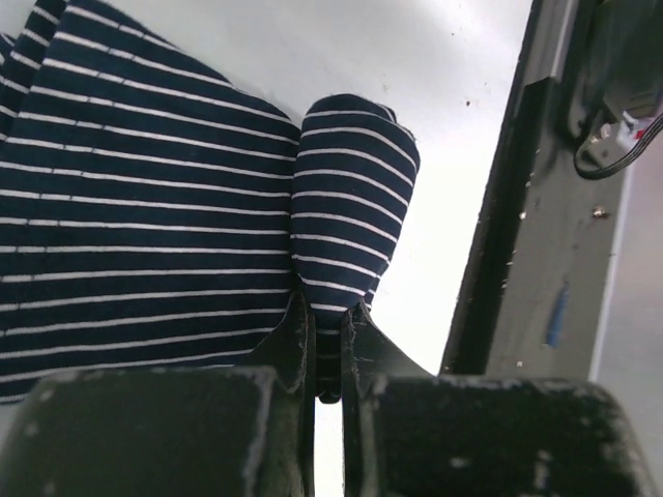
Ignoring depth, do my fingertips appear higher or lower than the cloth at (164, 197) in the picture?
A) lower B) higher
A) lower

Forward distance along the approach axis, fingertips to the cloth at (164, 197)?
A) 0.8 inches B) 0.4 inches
B) 0.4 inches

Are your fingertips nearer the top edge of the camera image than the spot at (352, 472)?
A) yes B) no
A) yes

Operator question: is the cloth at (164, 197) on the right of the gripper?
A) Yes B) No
B) No

